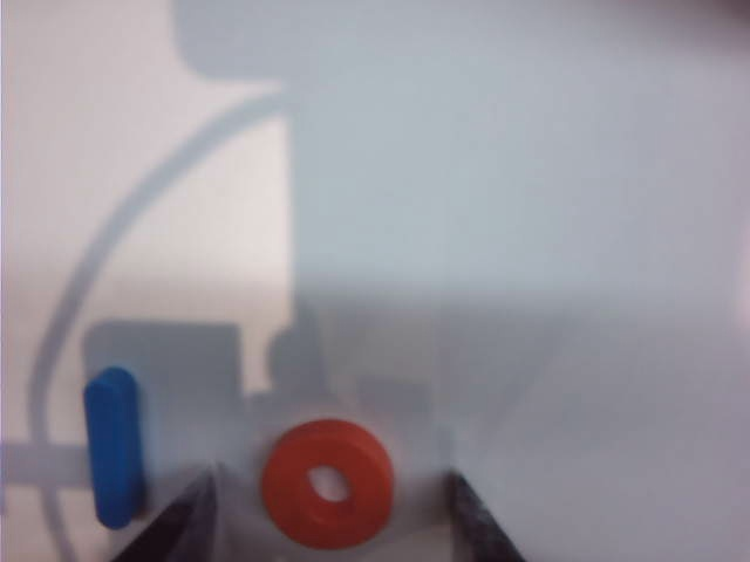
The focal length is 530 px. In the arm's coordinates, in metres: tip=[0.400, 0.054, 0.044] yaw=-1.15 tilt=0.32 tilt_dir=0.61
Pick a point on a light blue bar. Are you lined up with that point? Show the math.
Light blue bar: at (115, 445)
Going straight down, the gripper lands at: (335, 473)
Error right in the picture ≈ -0.040 m
Error up in the picture ≈ 0.005 m
Picture right, in the arm's axes = (cos(yaw), sin(yaw)) = (cos(-1.15), sin(-1.15)) = (0.408, -0.913)
Picture up, in the arm's axes = (-sin(yaw), cos(yaw)) = (0.913, 0.408)
Move = error right * picture right + error up * picture up = -0.040 * (0.408, -0.913) + 0.005 * (0.913, 0.408) = (-0.012, 0.039) m
Goal = tip + move = (0.400, 0.054) + (-0.012, 0.039) = (0.388, 0.093) m
Distance to move = sqrt((-0.012)^2 + 0.039^2) = 0.041 m
Lined up (within 0.02 m)? 0.041 >= 0.02, so no
